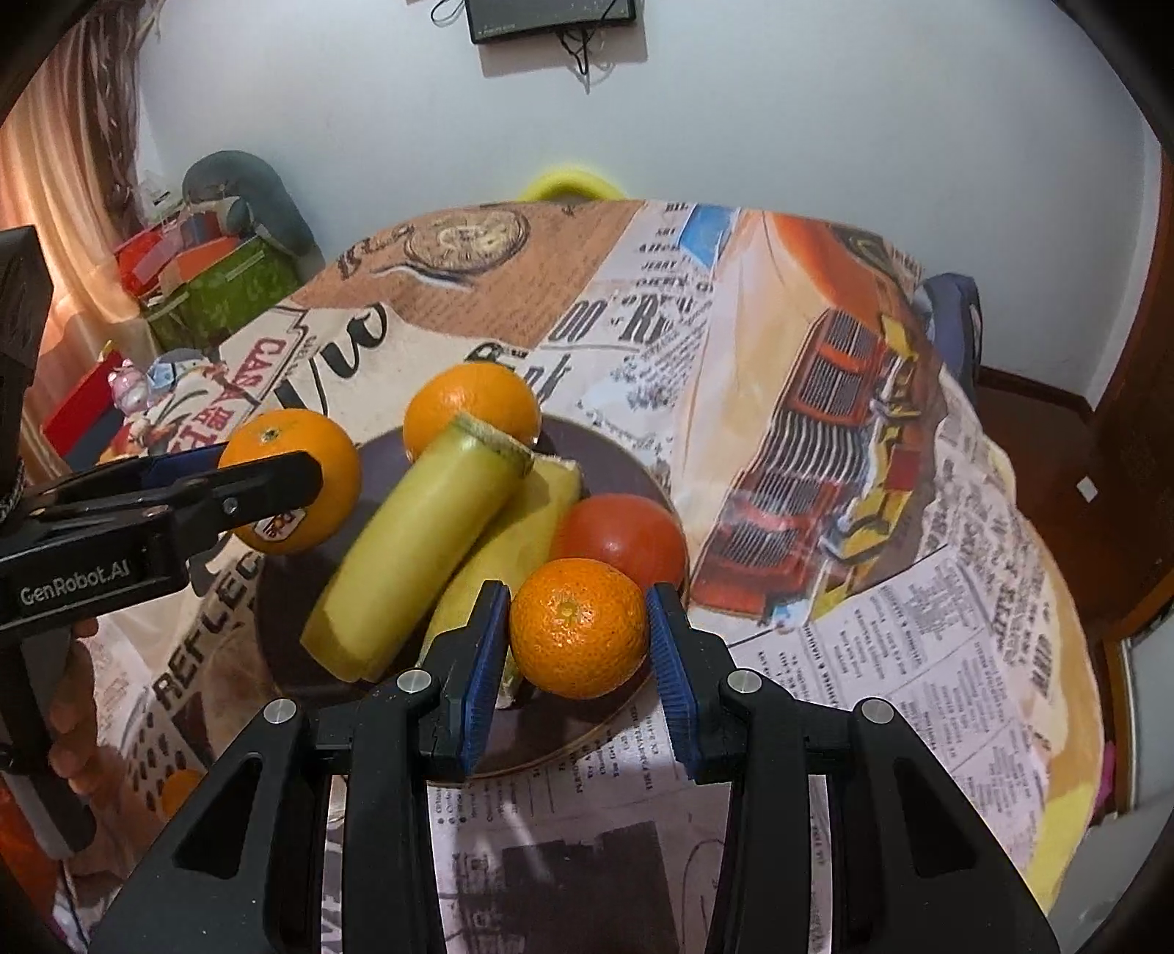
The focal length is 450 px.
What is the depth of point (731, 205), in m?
0.964
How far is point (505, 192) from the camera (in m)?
1.051
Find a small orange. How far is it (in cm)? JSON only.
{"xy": [577, 614], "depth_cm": 10.4}
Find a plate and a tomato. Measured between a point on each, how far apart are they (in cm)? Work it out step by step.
Plate: at (527, 733), depth ≈ 13.8 cm
Tomato: at (625, 531), depth ≈ 15.5 cm
Difference across the image ≈ 7.7 cm
Depth difference = 15.5 − 13.8 = 1.7 cm
Straight-line distance = √(difference across the image² + depth difference²) = √(7.7² + 1.7²) = 7.9 cm
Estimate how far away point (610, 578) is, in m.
0.113
